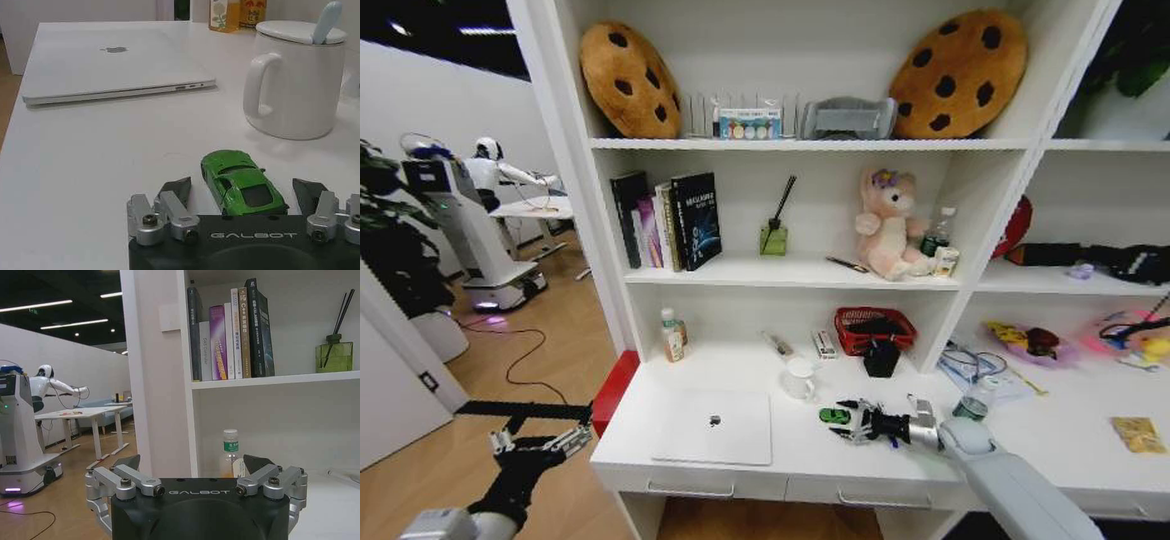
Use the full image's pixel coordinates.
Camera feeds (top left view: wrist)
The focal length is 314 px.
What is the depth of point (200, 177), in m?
0.234
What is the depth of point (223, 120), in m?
0.317
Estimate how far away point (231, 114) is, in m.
0.332
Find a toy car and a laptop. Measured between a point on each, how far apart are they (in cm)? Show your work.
Toy car: at (242, 181), depth ≈ 19.6 cm
Laptop: at (112, 67), depth ≈ 40.3 cm
Offset across the image ≈ 18.9 cm
Depth offset = 40.3 − 19.6 = 20.7 cm
Distance = √(offset across the image² + depth offset²) = √(18.9² + 20.7²) = 28.0 cm
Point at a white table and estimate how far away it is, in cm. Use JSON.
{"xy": [71, 163], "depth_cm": 23.8}
